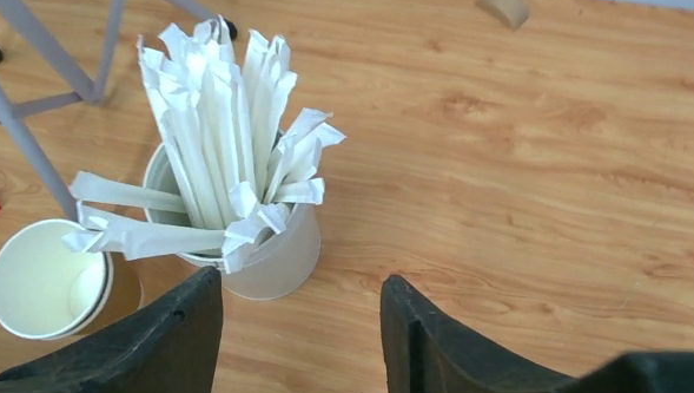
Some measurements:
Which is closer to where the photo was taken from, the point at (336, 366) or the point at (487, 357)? The point at (487, 357) is closer.
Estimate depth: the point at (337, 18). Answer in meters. The point at (337, 18) sits about 0.550m away.
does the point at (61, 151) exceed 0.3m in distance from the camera Yes.
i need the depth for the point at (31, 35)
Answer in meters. Its depth is about 0.392m.
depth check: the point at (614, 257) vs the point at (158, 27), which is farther The point at (158, 27) is deeper.
